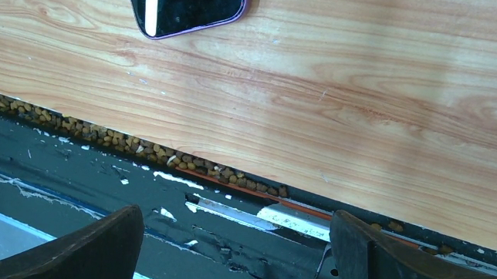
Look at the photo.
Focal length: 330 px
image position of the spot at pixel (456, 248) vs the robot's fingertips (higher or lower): Lower.
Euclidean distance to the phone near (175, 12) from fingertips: 11.8 centimetres.
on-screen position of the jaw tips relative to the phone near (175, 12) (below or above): Below.
